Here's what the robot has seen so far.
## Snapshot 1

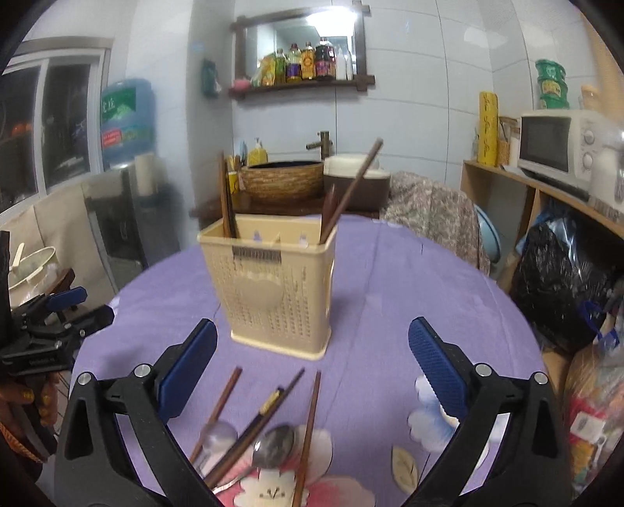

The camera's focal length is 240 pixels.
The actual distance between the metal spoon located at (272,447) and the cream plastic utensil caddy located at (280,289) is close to 6.1 inches.
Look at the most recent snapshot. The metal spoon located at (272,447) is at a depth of 6.2 inches.
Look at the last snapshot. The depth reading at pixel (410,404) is 8.0 inches.
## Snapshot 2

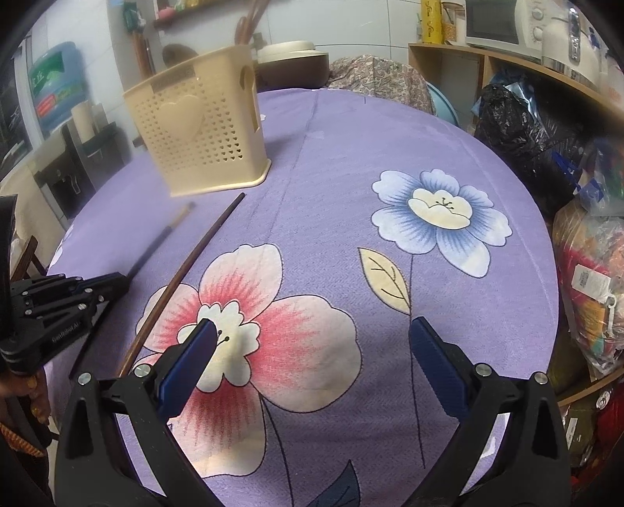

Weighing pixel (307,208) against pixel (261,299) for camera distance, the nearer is pixel (261,299).
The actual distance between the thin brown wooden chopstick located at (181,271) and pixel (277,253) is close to 3.3 inches.
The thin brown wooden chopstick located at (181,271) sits 7.0 inches from the camera.
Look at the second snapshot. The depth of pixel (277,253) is 7.2 inches.
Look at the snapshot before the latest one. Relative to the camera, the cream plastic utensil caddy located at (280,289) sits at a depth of 9.1 inches.
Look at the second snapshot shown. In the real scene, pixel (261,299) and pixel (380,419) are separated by 4.1 inches, point to point.
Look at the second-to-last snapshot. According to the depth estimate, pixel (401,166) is 44.2 inches from the camera.
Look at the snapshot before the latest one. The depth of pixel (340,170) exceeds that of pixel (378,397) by 20.4 inches.
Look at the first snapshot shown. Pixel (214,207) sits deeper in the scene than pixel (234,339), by 26.0 inches.
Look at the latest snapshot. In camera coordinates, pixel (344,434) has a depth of 3.7 inches.
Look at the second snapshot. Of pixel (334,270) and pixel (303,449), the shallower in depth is pixel (303,449).
